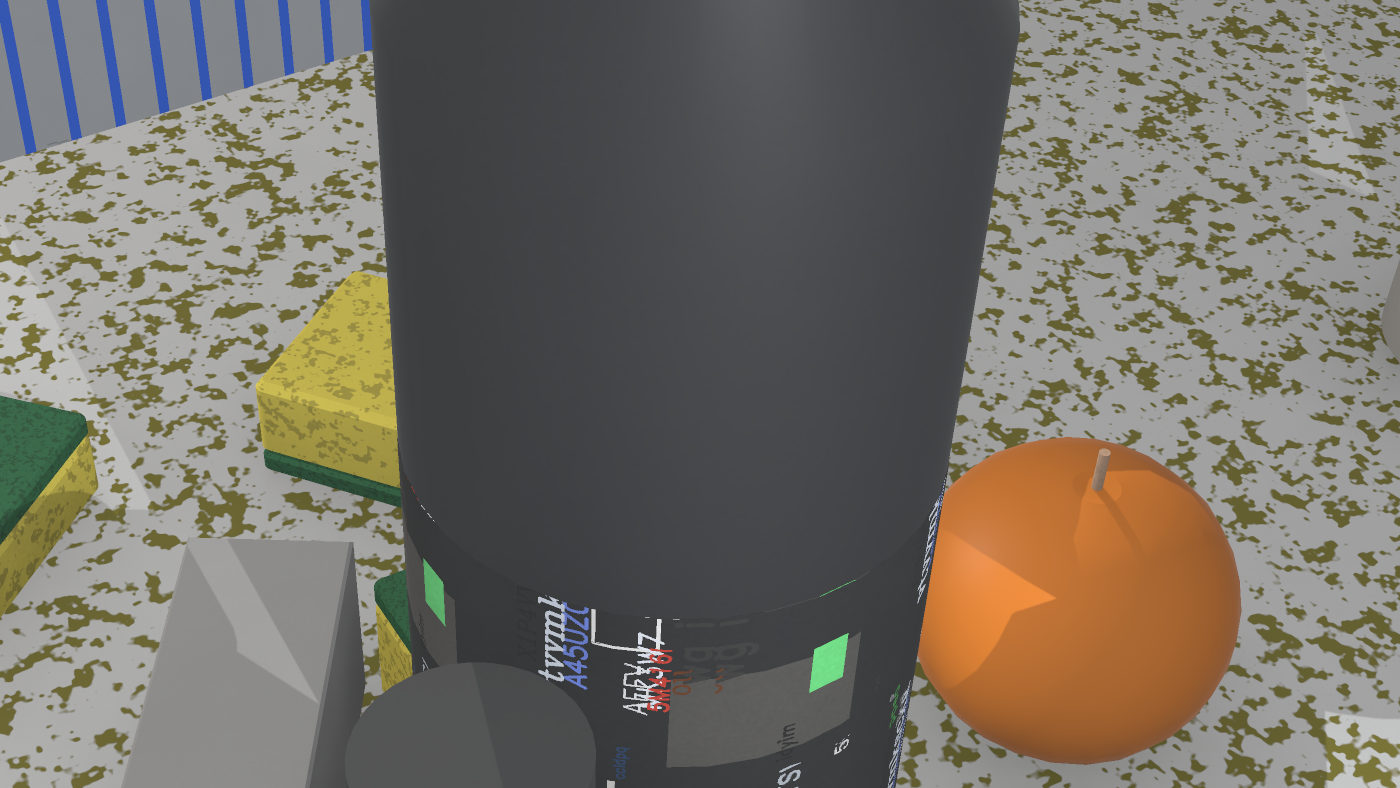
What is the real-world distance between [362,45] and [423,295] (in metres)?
0.578

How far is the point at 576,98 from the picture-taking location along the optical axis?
0.244m

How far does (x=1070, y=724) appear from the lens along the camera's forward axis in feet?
1.448

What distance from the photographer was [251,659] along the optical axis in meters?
0.426

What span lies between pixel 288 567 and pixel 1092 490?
0.581 ft

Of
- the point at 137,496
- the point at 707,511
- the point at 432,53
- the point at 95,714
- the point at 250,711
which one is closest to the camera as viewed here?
the point at 432,53

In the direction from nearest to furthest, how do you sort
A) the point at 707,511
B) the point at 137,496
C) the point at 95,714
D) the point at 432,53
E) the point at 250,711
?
the point at 432,53
the point at 707,511
the point at 250,711
the point at 95,714
the point at 137,496

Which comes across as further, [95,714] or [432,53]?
[95,714]

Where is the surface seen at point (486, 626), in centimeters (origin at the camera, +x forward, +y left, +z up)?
(30.8, 3.2, -3.5)

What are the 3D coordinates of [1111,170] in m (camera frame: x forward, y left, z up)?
(0.673, -0.136, 0.074)

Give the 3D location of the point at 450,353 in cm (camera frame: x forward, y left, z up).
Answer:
(27.9, 3.4, 0.6)

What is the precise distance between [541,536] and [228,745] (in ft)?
0.487

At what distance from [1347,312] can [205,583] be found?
357 mm

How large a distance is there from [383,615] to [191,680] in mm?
54

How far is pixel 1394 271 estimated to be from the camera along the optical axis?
2.087ft

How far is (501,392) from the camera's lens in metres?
0.275

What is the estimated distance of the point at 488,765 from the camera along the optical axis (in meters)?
0.244

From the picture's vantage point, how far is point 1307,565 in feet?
1.746

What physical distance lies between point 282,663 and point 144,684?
7.3 centimetres

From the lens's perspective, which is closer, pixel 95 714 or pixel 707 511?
pixel 707 511

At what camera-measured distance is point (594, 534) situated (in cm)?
28.4

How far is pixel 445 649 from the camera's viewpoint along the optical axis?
322 millimetres

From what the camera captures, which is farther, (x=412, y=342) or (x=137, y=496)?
(x=137, y=496)
